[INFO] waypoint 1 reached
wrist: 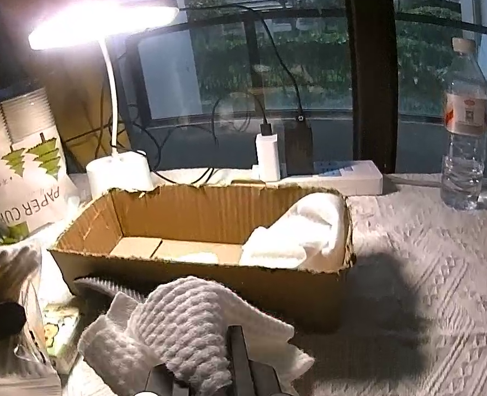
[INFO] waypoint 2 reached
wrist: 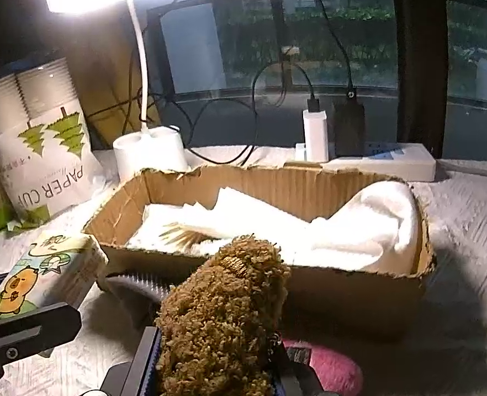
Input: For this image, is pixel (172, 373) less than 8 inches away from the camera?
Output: yes
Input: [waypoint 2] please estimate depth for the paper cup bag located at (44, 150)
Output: I'd estimate 14.8 inches.
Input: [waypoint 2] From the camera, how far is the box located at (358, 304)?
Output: Maybe 7.6 inches.
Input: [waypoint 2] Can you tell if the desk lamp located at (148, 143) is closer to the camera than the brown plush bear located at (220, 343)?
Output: no
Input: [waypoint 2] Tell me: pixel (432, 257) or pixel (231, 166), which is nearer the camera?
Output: I'd say pixel (432, 257).
